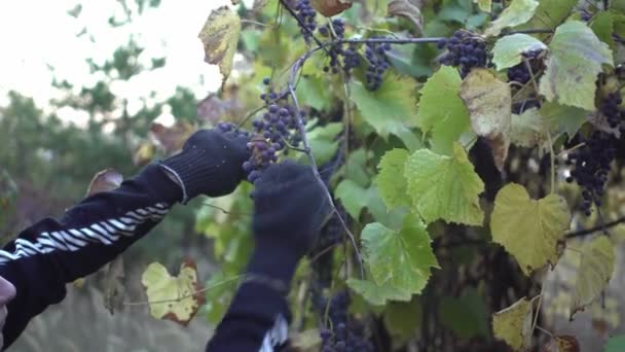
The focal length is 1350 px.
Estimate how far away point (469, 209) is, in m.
1.92
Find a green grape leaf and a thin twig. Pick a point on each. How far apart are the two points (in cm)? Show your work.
Green grape leaf: pixel (489, 110), depth ≈ 186.2 cm
Thin twig: pixel (310, 157), depth ≈ 198.8 cm
Gap in the image plane ≈ 25.4 cm
Depth gap = 198.8 - 186.2 = 12.6 cm
Distance = sqrt(gap in the image plane^2 + depth gap^2) = sqrt(25.4^2 + 12.6^2) = 28.4 cm
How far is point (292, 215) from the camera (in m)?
1.69
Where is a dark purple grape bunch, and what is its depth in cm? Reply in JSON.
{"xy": [271, 133], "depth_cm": 205.0}
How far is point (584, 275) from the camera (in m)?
1.95
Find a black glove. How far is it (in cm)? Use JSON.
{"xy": [286, 219], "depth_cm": 168.2}
